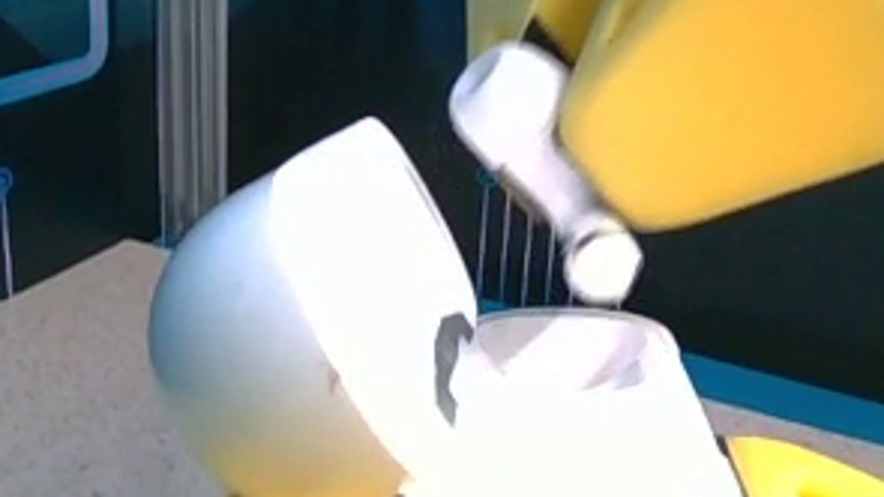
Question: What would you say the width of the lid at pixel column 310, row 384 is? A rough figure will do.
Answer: 2 centimeters

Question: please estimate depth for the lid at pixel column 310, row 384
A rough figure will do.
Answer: 7 centimeters

